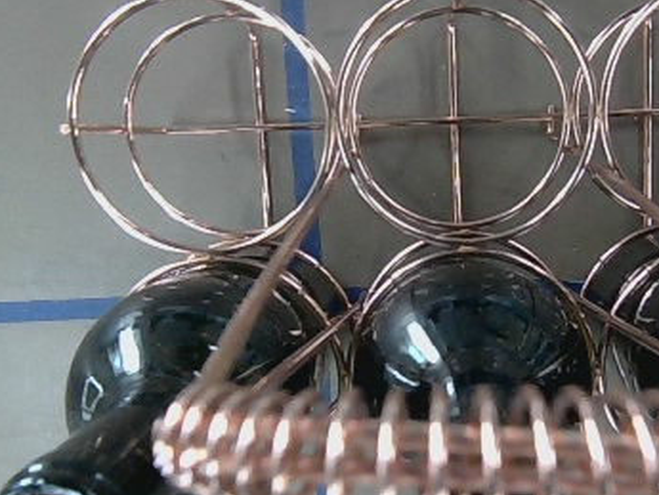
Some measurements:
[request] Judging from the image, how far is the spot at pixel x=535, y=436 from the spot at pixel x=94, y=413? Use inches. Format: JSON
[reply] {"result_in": 7.7}
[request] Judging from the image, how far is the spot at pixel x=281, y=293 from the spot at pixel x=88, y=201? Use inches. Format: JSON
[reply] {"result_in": 6.6}
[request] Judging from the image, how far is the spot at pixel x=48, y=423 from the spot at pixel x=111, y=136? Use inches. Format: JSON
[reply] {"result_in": 5.6}
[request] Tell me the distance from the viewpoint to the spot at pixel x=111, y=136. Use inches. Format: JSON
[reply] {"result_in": 16.6}
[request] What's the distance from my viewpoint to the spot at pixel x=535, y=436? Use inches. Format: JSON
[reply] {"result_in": 3.4}
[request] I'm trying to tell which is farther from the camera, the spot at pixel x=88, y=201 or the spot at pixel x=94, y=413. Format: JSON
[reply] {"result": "spot at pixel x=88, y=201"}
